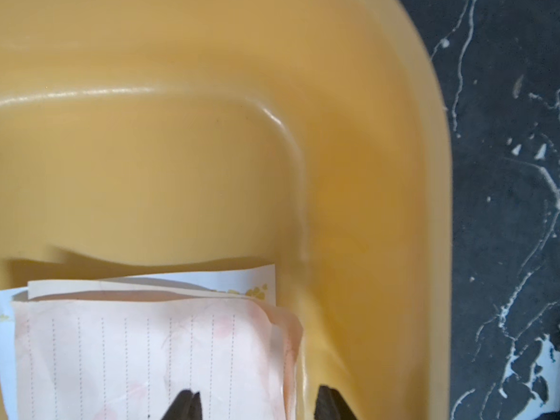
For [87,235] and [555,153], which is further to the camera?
[555,153]

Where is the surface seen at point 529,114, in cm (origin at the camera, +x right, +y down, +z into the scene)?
(10.6, -3.8, 14.6)

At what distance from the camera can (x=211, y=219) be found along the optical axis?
0.385 feet

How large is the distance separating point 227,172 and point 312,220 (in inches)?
1.41

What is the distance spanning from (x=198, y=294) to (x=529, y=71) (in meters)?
0.161

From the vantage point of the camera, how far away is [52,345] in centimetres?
10.9

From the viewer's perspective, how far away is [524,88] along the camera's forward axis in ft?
0.472

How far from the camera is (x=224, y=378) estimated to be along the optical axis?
120mm

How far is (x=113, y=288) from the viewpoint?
0.368 ft

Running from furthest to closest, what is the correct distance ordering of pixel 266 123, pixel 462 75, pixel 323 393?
pixel 462 75 → pixel 266 123 → pixel 323 393

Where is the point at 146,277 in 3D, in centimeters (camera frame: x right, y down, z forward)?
(-5.0, 2.3, 11.5)

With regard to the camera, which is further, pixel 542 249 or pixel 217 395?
pixel 542 249

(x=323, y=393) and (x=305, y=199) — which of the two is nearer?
(x=323, y=393)

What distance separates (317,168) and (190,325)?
2.83 inches

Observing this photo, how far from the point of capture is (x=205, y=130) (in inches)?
4.47

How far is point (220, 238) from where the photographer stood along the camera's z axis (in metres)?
0.119

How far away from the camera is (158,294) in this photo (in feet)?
0.378

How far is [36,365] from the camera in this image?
4.30 inches

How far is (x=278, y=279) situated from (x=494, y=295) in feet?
0.338

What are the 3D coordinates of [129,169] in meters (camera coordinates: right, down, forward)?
(-0.053, -0.013, 0.110)

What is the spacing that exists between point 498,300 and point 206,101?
0.499 feet

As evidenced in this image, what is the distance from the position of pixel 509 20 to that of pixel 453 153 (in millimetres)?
54

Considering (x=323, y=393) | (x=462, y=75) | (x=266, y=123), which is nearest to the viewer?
(x=323, y=393)
